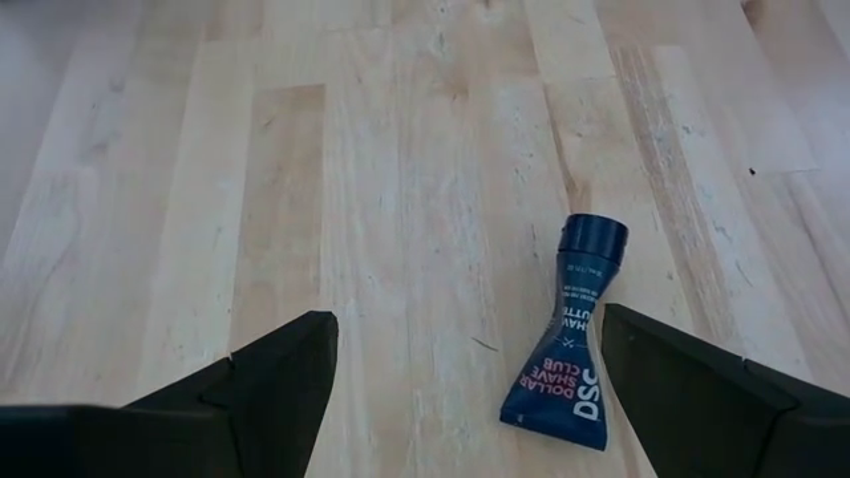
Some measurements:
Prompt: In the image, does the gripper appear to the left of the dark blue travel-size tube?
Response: yes

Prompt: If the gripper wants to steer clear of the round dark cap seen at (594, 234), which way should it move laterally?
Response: left

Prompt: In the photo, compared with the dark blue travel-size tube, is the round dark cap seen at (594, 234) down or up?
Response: up

